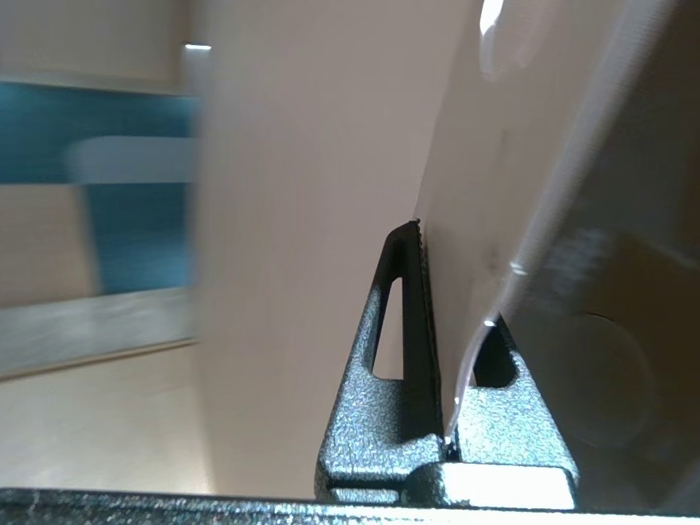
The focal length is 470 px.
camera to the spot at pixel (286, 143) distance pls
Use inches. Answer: 16.8 in
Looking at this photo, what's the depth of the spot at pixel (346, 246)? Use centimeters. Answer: 32.4 cm
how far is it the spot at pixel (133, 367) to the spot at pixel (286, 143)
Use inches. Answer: 38.2 in
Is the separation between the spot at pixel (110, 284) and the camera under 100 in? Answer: Yes
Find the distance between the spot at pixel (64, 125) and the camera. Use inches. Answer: 88.5 in
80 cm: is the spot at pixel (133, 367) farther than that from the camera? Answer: Yes
